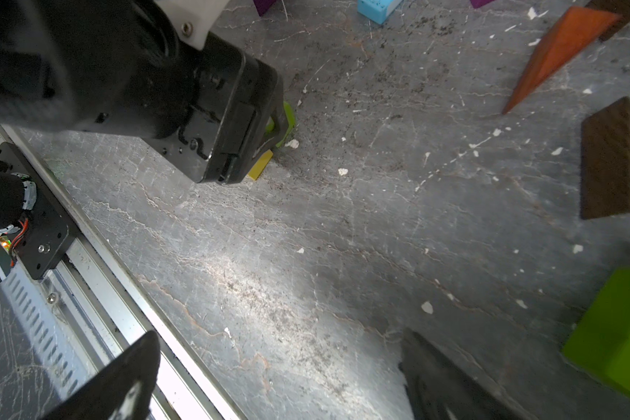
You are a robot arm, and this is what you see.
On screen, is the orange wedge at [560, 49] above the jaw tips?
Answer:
yes
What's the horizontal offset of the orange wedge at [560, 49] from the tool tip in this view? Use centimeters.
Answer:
17.2 centimetres right
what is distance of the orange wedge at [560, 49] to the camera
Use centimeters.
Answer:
15.4 centimetres
